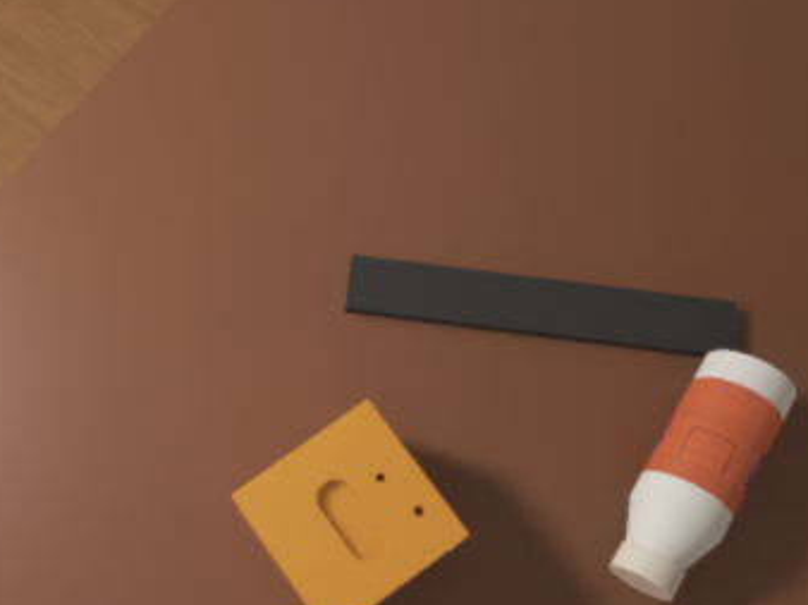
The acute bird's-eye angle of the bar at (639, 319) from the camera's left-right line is 6 degrees.
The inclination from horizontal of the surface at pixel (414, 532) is 0 degrees.
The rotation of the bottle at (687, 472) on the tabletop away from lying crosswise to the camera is 60 degrees.
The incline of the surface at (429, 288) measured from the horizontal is 0 degrees.
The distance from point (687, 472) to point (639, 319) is 9 cm.
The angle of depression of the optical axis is 70 degrees.
